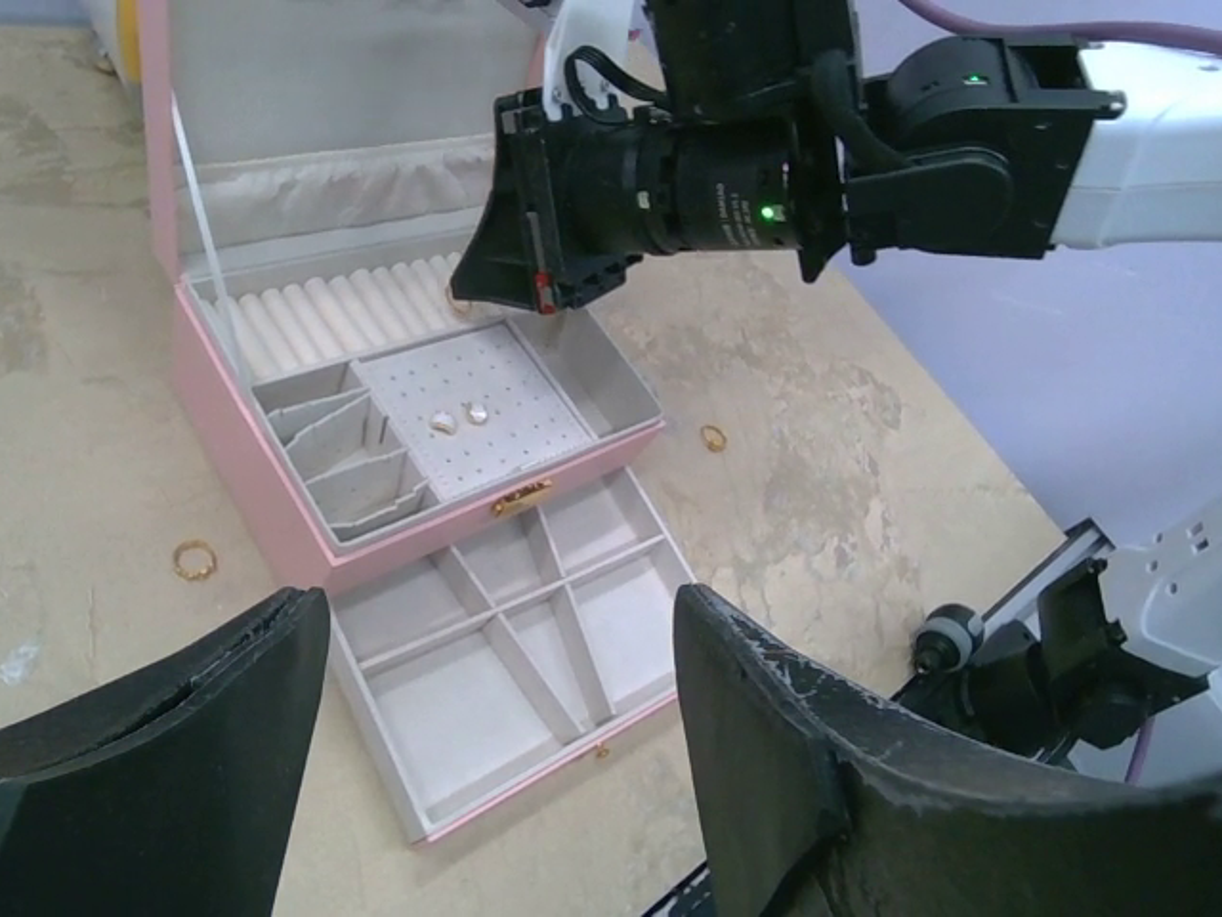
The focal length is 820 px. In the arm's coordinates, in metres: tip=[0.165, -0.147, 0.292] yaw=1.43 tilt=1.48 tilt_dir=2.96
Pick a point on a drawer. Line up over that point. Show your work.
Drawer: pixel (503, 654)
Going straight down, the gripper lands at: (281, 879)
Gap right in the picture ≈ 0.096 m
Gap up in the picture ≈ 0.117 m
Picture right, in the arm's axes = (cos(yaw), sin(yaw)) = (cos(1.43), sin(1.43)) = (0.140, 0.990)
Picture up, in the arm's axes = (-sin(yaw), cos(yaw)) = (-0.990, 0.140)
Move = gap right · picture right + gap up · picture up = 0.096 · (0.140, 0.990) + 0.117 · (-0.990, 0.140) = (-0.102, 0.111) m
New position = tip + move = (0.165, -0.147) + (-0.102, 0.111) = (0.063, -0.036) m
Distance to move = √((-0.102)² + 0.111²) = 0.151 m
Already lined up (within 0.02 m)? 0.151 ≥ 0.02, so no
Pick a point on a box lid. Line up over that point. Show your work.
Box lid: pixel (329, 94)
Going straight down, the gripper lands at: (281, 879)
Gap right in the picture ≈ -0.060 m (measured in the arm's xy plane; from this camera angle, the point appears right of the landing spot)
Gap up in the picture ≈ 0.330 m
Picture right, in the arm's axes = (cos(yaw), sin(yaw)) = (cos(1.43), sin(1.43)) = (0.140, 0.990)
Picture up, in the arm's axes = (-sin(yaw), cos(yaw)) = (-0.990, 0.140)
Move = gap right · picture right + gap up · picture up = -0.060 · (0.140, 0.990) + 0.330 · (-0.990, 0.140) = (-0.335, -0.013) m
New position = tip + move = (0.165, -0.147) + (-0.335, -0.013) = (-0.170, -0.160) m
Distance to move = √((-0.335)² + (-0.013)²) = 0.335 m
Already lined up (within 0.02 m)? 0.335 ≥ 0.02, so no
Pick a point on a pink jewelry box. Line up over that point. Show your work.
Pink jewelry box: pixel (323, 362)
Going straight down, the gripper lands at: (281, 879)
Gap right in the picture ≈ -0.031 m (measured in the arm's xy plane; from this camera angle, the point appears right of the landing spot)
Gap up in the picture ≈ 0.229 m
Picture right, in the arm's axes = (cos(yaw), sin(yaw)) = (cos(1.43), sin(1.43)) = (0.140, 0.990)
Picture up, in the arm's axes = (-sin(yaw), cos(yaw)) = (-0.990, 0.140)
Move = gap right · picture right + gap up · picture up = -0.031 · (0.140, 0.990) + 0.229 · (-0.990, 0.140) = (-0.231, 0.001) m
New position = tip + move = (0.165, -0.147) + (-0.231, 0.001) = (-0.066, -0.146) m
Distance to move = √((-0.231)² + 0.001²) = 0.231 m
Already lined up (within 0.02 m)? 0.231 ≥ 0.02, so no
